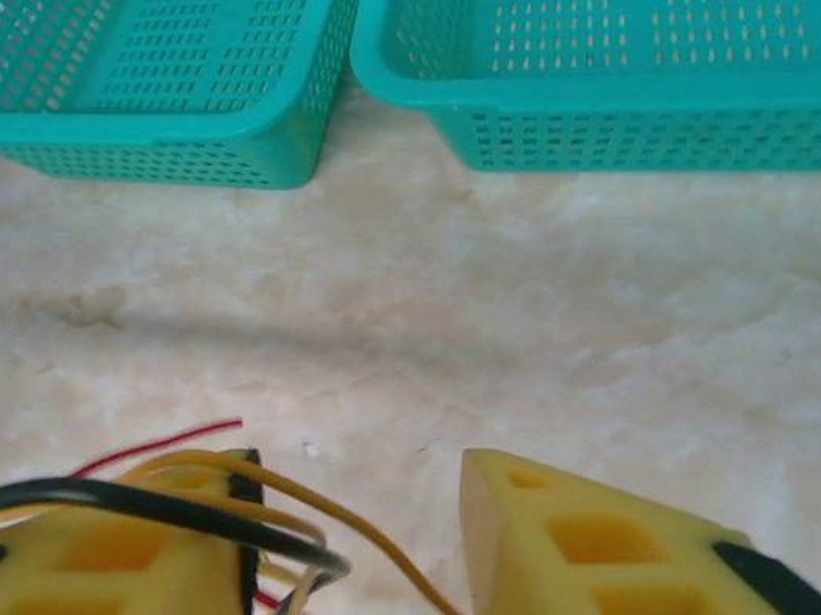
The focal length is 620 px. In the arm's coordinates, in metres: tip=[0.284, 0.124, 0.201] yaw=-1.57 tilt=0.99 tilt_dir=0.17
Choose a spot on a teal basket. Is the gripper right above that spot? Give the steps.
Teal basket: pixel (581, 17)
Spot straight below the gripper: (472, 554)
Gap right in the image ≈ 0.094 m
Gap up in the image ≈ 0.286 m
Image right, in the arm's axes = (cos(yaw), sin(yaw)) = (cos(-1.57), sin(-1.57)) = (0.001, -1.000)
Image up, in the arm's axes = (-sin(yaw), cos(yaw)) = (1.000, 0.001)
Move = gap right · image right + gap up · image up = 0.094 · (0.001, -1.000) + 0.286 · (1.000, 0.001) = (0.286, -0.094) m
Target = tip + move = (0.284, 0.124) + (0.286, -0.094) = (0.570, 0.030) m
Length of the move = √(0.286² + (-0.094)²) = 0.301 m
Lined up (within 0.02 m)? 0.301 ≥ 0.02, so no
